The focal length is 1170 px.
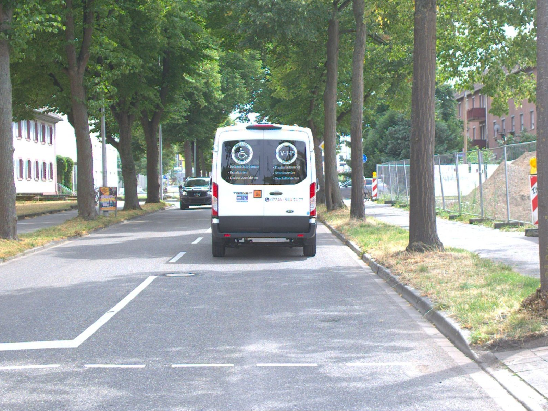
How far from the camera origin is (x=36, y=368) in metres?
9.69

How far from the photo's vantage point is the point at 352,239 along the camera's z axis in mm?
28210

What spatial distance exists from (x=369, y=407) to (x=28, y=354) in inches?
150

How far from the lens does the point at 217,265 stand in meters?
20.6

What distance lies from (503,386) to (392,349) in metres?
1.93

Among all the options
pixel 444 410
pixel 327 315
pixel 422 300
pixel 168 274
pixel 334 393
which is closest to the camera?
pixel 444 410

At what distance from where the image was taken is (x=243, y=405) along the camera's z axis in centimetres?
804

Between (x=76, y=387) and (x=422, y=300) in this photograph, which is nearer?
(x=76, y=387)

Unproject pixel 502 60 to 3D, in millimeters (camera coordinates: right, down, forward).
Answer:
(4059, -2565, 20829)

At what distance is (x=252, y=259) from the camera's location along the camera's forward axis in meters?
22.2

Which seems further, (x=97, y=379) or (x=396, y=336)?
(x=396, y=336)

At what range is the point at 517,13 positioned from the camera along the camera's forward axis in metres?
18.1

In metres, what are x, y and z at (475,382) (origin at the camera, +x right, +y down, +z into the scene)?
(1.53, 1.34, 8.94)

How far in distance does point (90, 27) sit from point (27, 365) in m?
30.2

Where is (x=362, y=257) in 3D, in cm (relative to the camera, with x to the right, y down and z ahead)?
(170, 99, 2244)

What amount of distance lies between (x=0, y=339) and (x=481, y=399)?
5.44 meters

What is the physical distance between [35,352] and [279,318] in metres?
3.18

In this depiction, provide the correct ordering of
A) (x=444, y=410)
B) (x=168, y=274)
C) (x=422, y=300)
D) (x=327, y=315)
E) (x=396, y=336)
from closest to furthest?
(x=444, y=410), (x=396, y=336), (x=327, y=315), (x=422, y=300), (x=168, y=274)

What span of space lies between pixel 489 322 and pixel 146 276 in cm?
856

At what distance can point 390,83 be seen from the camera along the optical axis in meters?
54.5

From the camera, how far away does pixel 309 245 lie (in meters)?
22.2

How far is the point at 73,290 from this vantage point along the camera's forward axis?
16.6m

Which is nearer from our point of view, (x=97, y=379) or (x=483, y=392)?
(x=483, y=392)
